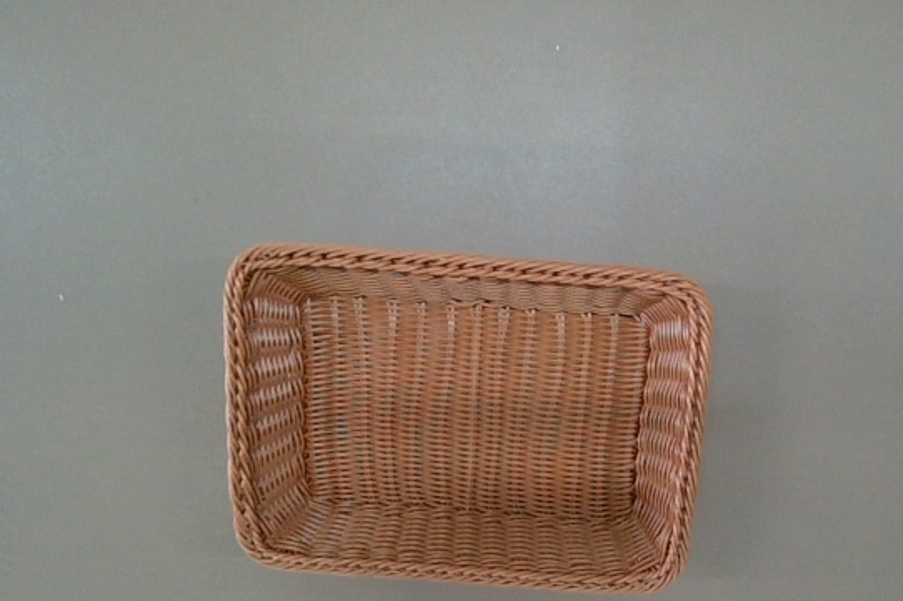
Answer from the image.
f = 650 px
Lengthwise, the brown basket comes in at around 338mm.
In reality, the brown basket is 238mm wide.
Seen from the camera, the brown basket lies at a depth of 521mm.
